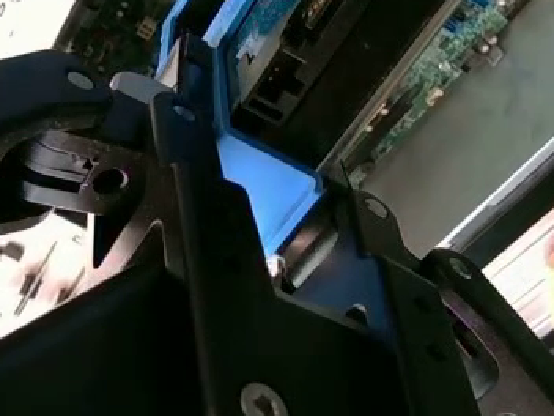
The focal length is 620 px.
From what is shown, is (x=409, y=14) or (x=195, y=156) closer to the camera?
(x=195, y=156)

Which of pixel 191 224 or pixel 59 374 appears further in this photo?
pixel 191 224

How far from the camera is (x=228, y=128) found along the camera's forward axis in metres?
0.14

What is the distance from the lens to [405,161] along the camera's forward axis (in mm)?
478

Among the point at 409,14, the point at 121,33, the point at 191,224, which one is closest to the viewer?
the point at 191,224

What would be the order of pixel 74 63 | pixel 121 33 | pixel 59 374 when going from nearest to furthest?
pixel 59 374, pixel 74 63, pixel 121 33

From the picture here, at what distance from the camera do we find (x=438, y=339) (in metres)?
0.10

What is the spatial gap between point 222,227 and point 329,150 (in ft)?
0.20

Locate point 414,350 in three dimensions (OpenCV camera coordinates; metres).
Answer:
(0.019, 0.019, 0.090)

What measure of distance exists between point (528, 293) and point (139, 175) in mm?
575

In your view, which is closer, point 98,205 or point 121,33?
point 98,205

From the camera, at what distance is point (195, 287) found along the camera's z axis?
0.254ft

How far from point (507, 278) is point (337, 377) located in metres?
0.56

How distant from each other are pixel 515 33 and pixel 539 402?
377 mm

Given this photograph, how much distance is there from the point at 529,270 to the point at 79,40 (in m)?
0.44

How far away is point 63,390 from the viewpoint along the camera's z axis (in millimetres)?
64

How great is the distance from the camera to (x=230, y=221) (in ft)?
0.30

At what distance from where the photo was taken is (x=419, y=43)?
0.435 ft

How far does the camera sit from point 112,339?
72mm

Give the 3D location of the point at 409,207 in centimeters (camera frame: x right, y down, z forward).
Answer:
(9.0, -0.2, 44.4)

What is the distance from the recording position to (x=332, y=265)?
12.1 centimetres

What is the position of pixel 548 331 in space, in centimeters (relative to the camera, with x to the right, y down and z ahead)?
(26.3, 11.9, 65.2)

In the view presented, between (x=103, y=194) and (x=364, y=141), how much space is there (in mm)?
394
